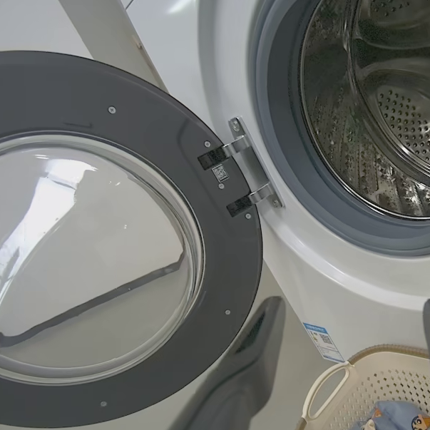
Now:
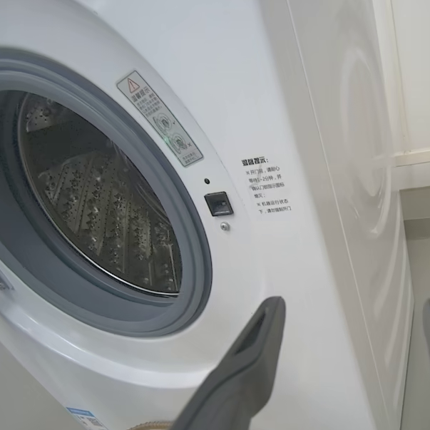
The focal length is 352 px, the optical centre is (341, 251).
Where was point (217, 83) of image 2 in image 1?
out of view
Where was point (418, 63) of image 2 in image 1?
out of view
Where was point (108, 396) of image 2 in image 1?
[351, 315]
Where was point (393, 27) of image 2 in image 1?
out of view
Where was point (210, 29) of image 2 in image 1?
out of view
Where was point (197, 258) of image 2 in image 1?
out of view
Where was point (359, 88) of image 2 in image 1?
out of view
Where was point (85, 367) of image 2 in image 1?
[338, 284]
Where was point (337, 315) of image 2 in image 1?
out of view
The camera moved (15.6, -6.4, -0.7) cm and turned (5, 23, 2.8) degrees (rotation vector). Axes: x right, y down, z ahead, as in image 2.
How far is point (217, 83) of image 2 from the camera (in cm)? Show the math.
Match in image 1: out of view, so can't triangulate
Depth ~ 23.4 cm
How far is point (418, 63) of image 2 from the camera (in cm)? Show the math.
Match in image 1: out of view, so can't triangulate
Depth ~ 92.5 cm
